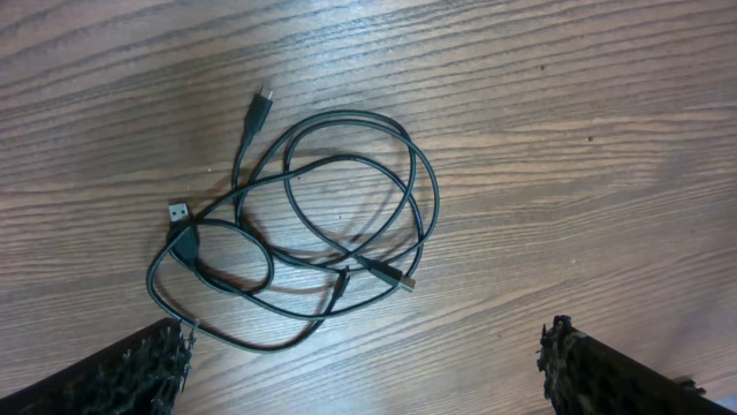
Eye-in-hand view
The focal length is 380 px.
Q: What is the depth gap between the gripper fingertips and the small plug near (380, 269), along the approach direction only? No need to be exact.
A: 17 cm
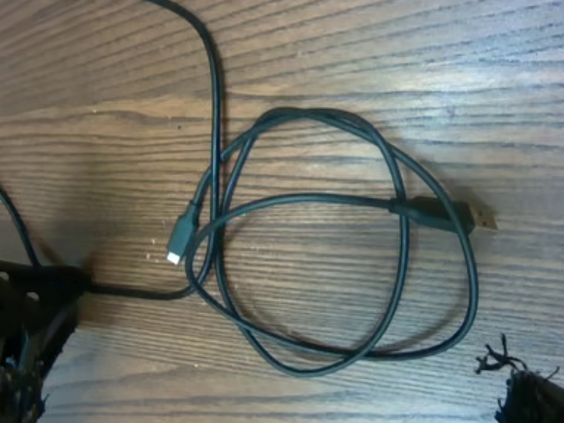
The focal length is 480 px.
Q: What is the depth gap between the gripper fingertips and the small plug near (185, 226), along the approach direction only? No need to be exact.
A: 17 cm
